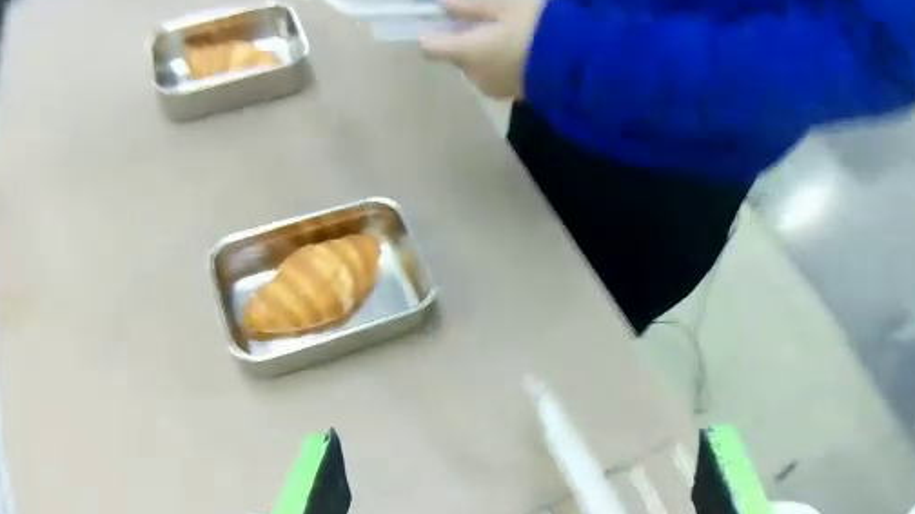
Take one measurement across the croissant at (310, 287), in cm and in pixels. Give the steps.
Actual size ≈ 12.4 cm
Endpoints: (245, 306), (376, 269)
Size in pixels = √((376 - 245)² + (306 - 269)²) = 136 px
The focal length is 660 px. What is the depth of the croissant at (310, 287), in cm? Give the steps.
Distance from the camera = focal length · actual size / size in pixels = 660 · 12.4 / 136 = 60.2 cm
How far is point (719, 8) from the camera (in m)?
0.482
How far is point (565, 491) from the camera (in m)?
0.515
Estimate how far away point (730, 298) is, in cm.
172.8
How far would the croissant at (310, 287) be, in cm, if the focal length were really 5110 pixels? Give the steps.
Distance from the camera = focal length · actual size / size in pixels = 5110 · 12.4 / 136 = 465.9 cm
